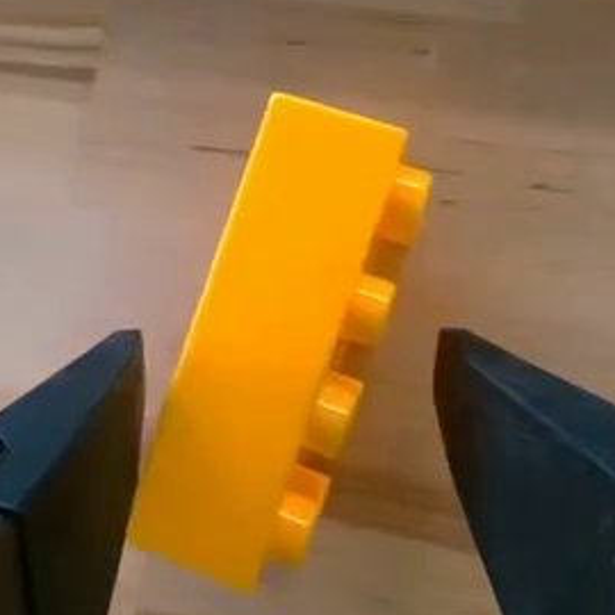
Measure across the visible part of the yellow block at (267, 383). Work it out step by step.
Actual size ≈ 6.6 cm
Edges: (202, 572), (361, 116)
Apparent size = √((361 − 202)² + (572 − 116)²) = 483 px
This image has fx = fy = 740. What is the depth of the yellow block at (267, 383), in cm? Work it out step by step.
Distance from the camera = focal length × actual size ÷ apparent size = 740 × 6.6 ÷ 483 = 10.1 cm
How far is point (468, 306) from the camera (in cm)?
12.2
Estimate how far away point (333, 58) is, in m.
0.13
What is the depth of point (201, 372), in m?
0.10
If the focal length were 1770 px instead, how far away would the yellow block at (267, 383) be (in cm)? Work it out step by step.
Distance from the camera = focal length × actual size ÷ apparent size = 1770 × 6.6 ÷ 483 = 24.2 cm
